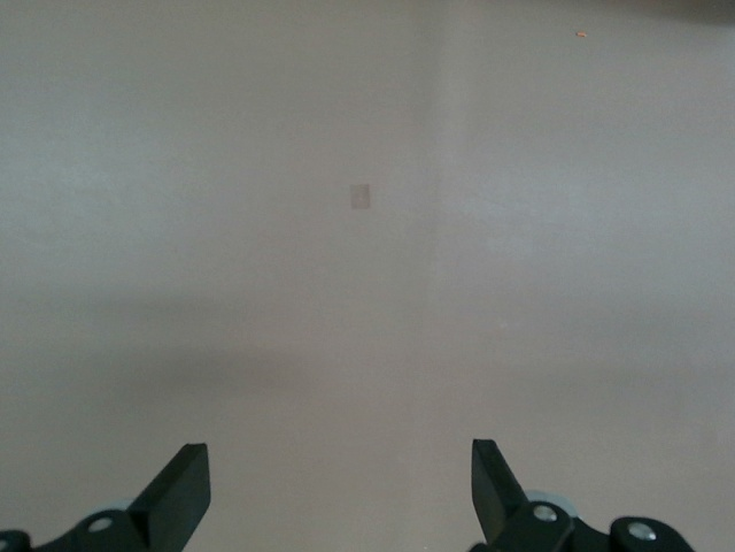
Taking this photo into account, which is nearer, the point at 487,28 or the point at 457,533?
the point at 487,28

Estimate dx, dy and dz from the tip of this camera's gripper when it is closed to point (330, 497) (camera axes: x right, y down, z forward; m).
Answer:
(-0.043, 0.222, 0.418)

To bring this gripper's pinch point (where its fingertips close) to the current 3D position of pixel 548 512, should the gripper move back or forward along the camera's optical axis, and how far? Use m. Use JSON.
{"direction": "back", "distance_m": 0.061}

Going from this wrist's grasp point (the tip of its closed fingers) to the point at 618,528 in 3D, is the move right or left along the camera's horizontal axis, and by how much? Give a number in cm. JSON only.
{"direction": "right", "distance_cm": 6.4}

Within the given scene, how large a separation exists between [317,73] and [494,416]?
48.9 cm

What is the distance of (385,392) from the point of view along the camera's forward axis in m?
0.575

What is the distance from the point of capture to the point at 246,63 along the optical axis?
0.530 m

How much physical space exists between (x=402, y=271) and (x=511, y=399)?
0.223 meters

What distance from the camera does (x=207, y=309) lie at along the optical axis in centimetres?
55.3

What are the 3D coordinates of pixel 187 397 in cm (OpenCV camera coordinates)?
(-23.2, 14.7, 56.1)

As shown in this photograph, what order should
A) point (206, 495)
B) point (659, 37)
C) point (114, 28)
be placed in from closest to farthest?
1. point (206, 495)
2. point (114, 28)
3. point (659, 37)

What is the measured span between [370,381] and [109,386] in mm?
327

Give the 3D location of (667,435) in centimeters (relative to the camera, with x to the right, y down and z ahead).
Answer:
(40.5, 21.0, 60.2)

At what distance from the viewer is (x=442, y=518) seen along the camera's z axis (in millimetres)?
594

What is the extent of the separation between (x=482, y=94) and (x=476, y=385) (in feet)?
1.209

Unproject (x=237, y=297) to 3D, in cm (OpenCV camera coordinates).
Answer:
(-16.7, 2.0, 55.3)

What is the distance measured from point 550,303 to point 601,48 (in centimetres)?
32.5

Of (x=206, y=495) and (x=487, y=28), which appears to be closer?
(x=206, y=495)

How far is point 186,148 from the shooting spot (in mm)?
535

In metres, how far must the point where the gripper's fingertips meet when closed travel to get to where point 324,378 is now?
0.412

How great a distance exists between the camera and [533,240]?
1.865ft

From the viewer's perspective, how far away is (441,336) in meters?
0.572

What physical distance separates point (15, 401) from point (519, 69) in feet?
2.459

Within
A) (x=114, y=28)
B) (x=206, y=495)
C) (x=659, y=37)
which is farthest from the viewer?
(x=659, y=37)

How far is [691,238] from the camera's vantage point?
0.580m

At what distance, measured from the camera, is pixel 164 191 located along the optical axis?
1.763 feet
